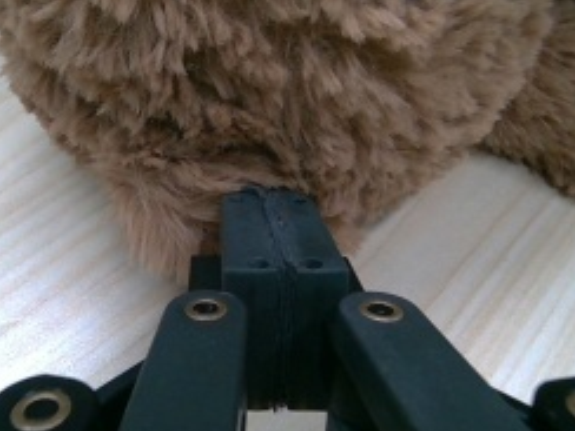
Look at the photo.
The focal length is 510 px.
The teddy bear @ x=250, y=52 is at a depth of 8.9 centimeters.
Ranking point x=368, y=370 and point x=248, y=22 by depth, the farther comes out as point x=248, y=22.
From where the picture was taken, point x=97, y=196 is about 14.5 centimeters away.
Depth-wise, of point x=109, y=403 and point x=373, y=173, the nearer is point x=109, y=403.
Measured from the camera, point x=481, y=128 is 11.0 centimeters away.
